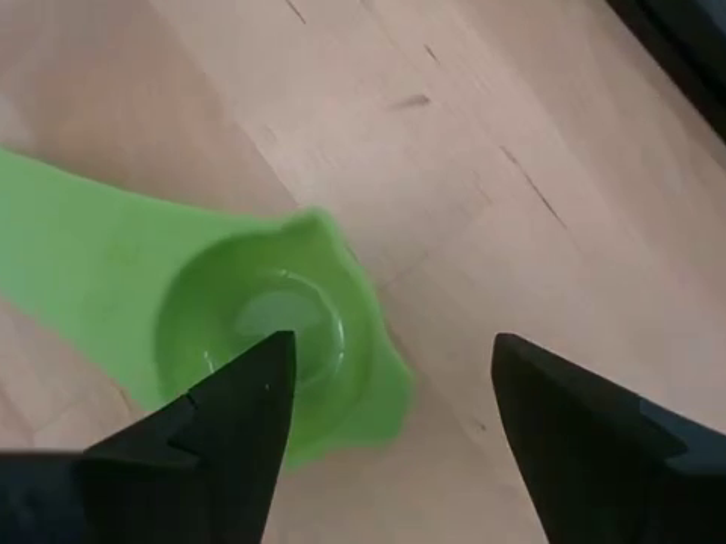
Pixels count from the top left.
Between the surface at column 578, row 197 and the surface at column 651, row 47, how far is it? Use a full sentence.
As the crow flies, the surface at column 651, row 47 to the surface at column 578, row 197 is 1.7 inches.
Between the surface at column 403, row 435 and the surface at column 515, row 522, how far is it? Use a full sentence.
As the crow flies, the surface at column 515, row 522 to the surface at column 403, row 435 is 1.4 inches.
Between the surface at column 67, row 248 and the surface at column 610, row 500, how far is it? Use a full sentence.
As the crow flies, the surface at column 610, row 500 to the surface at column 67, row 248 is 4.7 inches.
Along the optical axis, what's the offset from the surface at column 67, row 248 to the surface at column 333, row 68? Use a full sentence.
Compared with the surface at column 67, row 248, the surface at column 333, row 68 is farther from the lens by 0.8 inches.
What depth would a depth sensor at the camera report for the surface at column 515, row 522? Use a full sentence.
The distance between the camera and the surface at column 515, row 522 comes out to 4.9 inches.
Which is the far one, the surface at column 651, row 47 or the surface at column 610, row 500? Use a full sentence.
Of the surface at column 651, row 47 and the surface at column 610, row 500, the one sitting further away is the surface at column 651, row 47.
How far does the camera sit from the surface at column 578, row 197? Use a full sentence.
From the viewpoint of this photo, the surface at column 578, row 197 is 5.1 inches away.
